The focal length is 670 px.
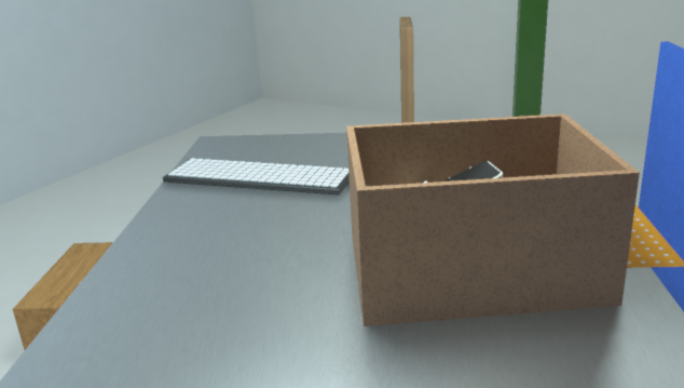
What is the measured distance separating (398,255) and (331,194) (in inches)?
20.98

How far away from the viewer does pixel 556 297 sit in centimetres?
99.0

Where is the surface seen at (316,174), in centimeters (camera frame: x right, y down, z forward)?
(-5.8, -4.5, 153.8)

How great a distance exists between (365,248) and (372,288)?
0.219ft

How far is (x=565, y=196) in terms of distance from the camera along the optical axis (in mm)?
925

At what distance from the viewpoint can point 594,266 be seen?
0.972m

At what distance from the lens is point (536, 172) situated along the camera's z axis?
4.008 feet

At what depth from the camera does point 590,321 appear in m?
0.969

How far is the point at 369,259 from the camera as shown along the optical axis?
37.43 inches

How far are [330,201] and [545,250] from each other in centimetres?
57.8

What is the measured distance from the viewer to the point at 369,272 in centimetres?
95.9

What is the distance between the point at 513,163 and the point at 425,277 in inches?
14.19

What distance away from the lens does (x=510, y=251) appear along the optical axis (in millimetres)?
956

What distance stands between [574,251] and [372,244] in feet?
0.982

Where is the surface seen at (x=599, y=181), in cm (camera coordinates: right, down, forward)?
(36.3, -1.8, 91.8)

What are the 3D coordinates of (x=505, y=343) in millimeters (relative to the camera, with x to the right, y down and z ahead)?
(233, 212, 934)

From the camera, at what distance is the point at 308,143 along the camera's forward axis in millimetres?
1805

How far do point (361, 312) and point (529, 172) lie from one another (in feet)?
1.434
